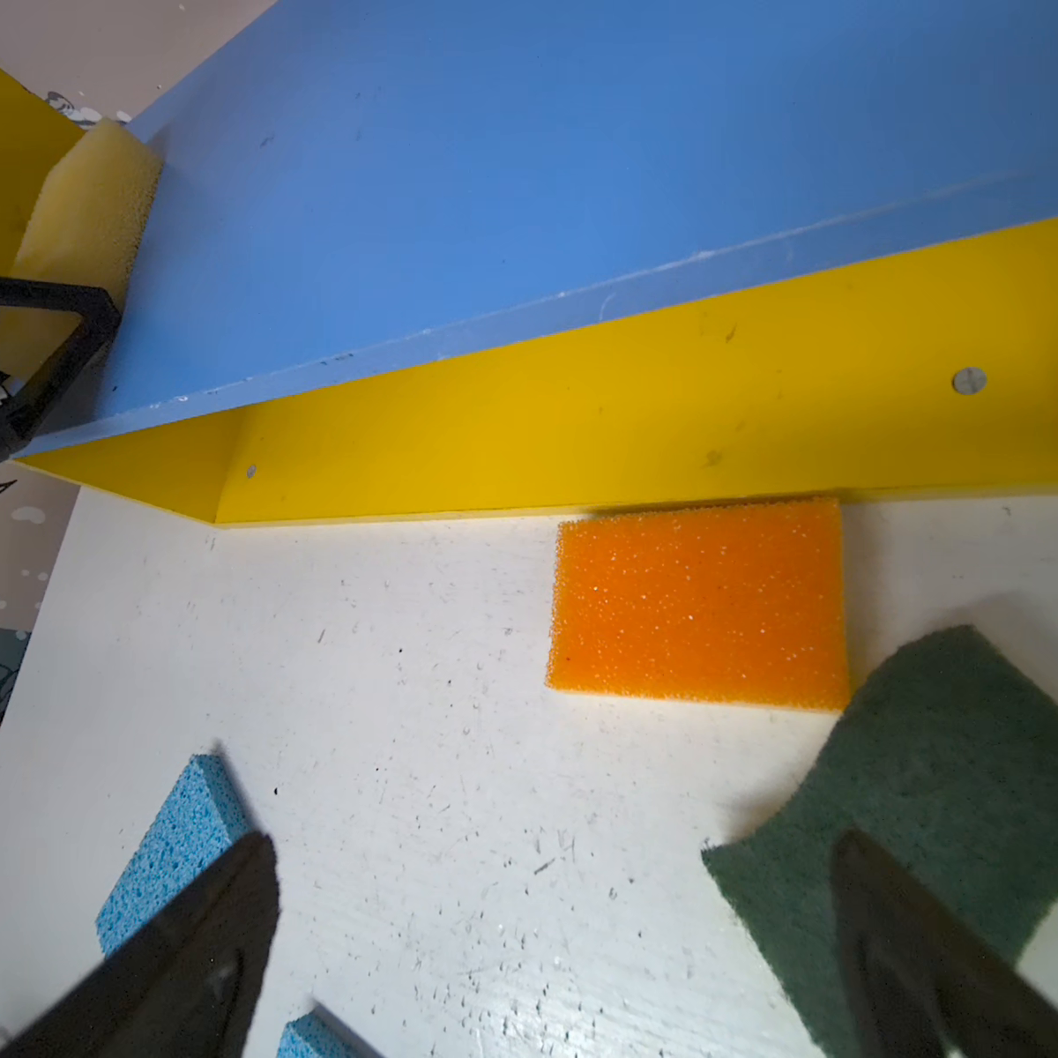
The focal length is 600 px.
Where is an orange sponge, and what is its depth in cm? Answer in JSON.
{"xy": [698, 606], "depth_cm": 22.6}
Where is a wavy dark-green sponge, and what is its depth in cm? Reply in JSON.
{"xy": [974, 769], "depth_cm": 16.8}
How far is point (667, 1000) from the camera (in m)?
0.212
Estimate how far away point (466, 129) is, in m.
0.172
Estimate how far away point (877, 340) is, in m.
0.226
